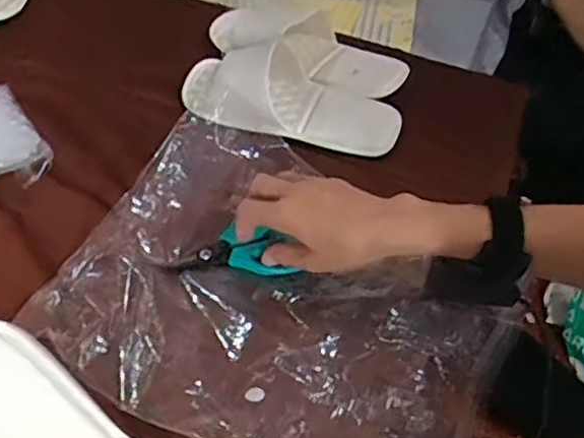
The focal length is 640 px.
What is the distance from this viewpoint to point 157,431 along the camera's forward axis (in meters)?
0.445

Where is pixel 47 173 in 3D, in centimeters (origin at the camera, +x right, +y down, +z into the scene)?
(-22.6, -4.1, 62.1)

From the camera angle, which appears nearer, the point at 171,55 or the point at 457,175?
the point at 457,175

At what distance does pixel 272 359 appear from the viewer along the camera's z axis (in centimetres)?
48.0

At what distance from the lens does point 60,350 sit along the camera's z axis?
491mm

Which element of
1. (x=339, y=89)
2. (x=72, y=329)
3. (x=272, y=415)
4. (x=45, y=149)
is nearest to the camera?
(x=272, y=415)

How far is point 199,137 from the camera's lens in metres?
0.583

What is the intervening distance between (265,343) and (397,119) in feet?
0.998

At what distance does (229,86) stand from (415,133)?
202mm

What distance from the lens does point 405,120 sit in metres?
0.693

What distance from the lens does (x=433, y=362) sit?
1.568 ft

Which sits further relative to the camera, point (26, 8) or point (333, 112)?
point (26, 8)

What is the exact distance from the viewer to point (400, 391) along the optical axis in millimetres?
453

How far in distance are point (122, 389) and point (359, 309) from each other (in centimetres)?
18.5

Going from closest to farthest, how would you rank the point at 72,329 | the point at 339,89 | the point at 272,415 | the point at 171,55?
the point at 272,415 < the point at 72,329 < the point at 339,89 < the point at 171,55

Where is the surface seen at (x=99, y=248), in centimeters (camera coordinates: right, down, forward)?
(-16.6, 2.6, 56.8)

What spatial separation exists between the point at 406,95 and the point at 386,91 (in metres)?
0.023

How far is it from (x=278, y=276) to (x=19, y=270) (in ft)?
0.715

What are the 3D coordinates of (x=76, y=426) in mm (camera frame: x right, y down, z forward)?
(-110, 107, 333)

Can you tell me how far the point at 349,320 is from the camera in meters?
0.488

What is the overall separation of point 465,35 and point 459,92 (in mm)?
601

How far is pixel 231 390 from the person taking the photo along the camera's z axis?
0.460 metres

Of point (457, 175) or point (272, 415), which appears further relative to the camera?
point (457, 175)
